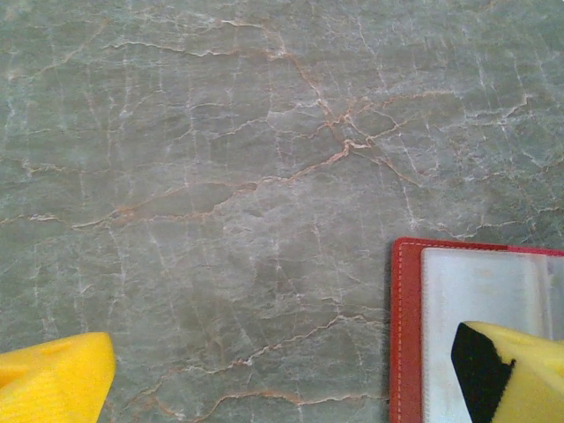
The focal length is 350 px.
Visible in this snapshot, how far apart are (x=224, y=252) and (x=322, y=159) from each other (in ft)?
0.234

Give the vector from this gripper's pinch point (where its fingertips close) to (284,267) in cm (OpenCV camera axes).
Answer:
(0.2, -0.7, 8.2)

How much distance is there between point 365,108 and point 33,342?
20.8 cm

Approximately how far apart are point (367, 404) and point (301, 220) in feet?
0.307

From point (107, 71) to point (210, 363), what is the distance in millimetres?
168

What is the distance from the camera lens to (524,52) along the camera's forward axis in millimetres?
200

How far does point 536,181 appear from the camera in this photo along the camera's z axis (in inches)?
7.27

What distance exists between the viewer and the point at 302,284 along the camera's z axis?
0.174 m

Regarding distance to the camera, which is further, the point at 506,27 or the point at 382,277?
the point at 506,27

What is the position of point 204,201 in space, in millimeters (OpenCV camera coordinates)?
(-38, -6, 181)

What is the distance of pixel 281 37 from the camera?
0.200 m

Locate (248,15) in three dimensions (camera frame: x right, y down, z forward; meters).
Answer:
(-0.017, -0.116, 0.203)

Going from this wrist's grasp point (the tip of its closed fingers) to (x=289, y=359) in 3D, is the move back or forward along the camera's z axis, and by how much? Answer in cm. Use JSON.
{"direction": "forward", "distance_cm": 7.3}

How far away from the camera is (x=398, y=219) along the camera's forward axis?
18.0cm

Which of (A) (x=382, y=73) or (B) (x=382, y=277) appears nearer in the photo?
(B) (x=382, y=277)

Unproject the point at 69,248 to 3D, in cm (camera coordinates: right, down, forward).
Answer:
(-10.7, 1.8, 17.6)

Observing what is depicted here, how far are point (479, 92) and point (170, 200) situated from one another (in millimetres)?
182

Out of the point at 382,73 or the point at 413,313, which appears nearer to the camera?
the point at 413,313

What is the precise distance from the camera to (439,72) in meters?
0.197

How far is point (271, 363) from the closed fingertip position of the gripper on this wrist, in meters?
0.082

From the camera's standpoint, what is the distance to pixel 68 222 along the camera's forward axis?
17.9 centimetres

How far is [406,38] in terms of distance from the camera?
201 millimetres

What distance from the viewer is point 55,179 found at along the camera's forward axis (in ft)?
0.601

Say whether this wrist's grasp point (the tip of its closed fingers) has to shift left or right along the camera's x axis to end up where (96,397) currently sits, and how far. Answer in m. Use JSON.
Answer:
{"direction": "left", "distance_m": 0.047}

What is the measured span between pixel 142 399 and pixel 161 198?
9.8 cm
